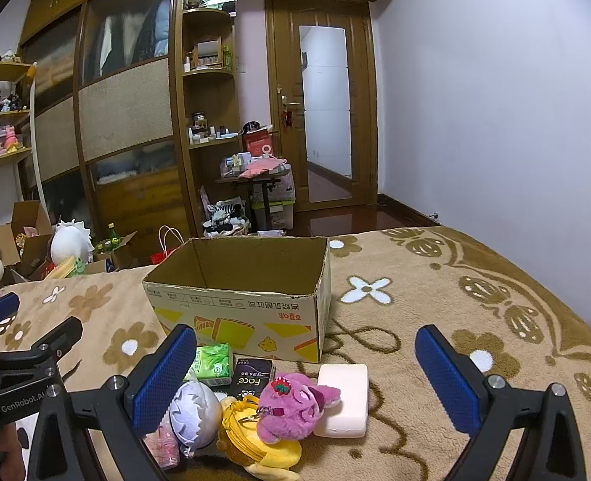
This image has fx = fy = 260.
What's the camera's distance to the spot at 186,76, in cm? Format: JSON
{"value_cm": 113.8}
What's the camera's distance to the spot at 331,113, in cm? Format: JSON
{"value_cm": 199.7}
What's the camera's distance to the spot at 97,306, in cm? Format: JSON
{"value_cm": 44.2}
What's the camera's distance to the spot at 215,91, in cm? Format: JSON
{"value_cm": 142.3}
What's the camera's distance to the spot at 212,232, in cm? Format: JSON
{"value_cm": 141.7}
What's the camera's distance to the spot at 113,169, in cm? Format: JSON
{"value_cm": 131.5}
